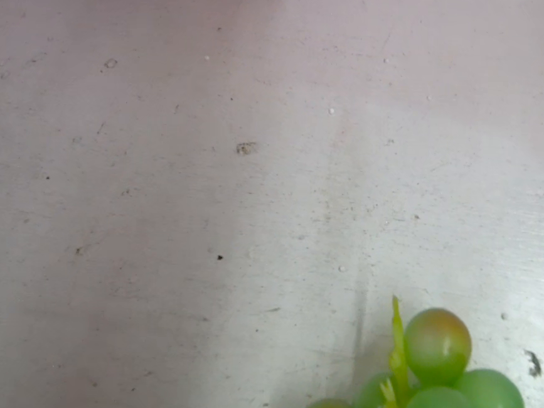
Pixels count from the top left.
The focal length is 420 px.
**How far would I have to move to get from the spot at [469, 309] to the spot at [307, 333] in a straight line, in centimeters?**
around 5.2 centimeters

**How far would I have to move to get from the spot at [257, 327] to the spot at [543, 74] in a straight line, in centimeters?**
around 14.4 centimeters

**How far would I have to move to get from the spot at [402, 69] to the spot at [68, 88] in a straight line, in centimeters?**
around 13.3 centimeters

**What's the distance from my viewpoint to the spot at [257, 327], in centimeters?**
around 13.8 centimeters

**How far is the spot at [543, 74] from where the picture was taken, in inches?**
around 6.0 inches

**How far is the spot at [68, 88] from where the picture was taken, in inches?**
around 7.4 inches

